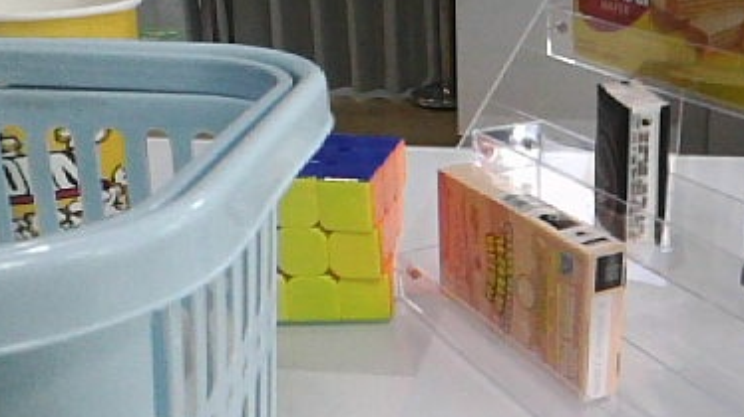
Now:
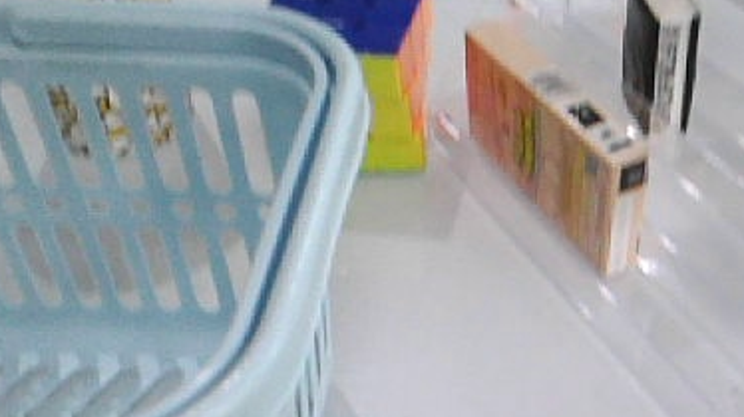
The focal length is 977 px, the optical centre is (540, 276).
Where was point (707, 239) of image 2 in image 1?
[692, 370]
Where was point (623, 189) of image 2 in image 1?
[600, 287]
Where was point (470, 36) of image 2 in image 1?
[442, 173]
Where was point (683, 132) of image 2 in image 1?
[659, 243]
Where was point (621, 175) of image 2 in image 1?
[597, 267]
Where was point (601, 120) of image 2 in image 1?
[576, 224]
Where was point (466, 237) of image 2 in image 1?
[433, 369]
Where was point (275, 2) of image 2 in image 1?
hidden
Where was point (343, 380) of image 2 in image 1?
out of view
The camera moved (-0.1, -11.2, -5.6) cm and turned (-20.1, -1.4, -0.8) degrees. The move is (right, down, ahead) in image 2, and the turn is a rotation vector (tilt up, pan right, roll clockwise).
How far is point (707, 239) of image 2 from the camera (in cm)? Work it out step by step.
Same point in image 1: (692, 370)
Lens distortion: small
Corrected for the turn = (692, 370) rotated by (20.1, 1.4, 0.8) degrees = (723, 23)
Disparity in y = 23 - 239 = -216 px
Pixels from centre = 23 - 276 = -253 px
Depth = (focal length × move down - pixels from centre × move ahead) / disparity = (977 × (-11.2) - (-253) × (-5.6)) / (-216) = (-10942.4 - 1416.8) / (-216) = -12359.2 / (-216) = 57.2 cm
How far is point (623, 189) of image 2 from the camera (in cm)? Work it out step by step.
Same point in image 1: (600, 287)
Lens distortion: small
Corrected for the turn = (600, 287) rotated by (20.1, 1.4, 0.8) degrees = (631, -68)
Disparity in y = -68 - 189 = -257 px
Pixels from centre = -68 - 276 = -344 px
Depth = (focal length × move down - pixels from centre × move ahead) / disparity = (977 × (-11.2) - (-344) × (-5.6)) / (-257) = (-10942.4 - 1926.4) / (-257) = -12868.8 / (-257) = 50.1 cm
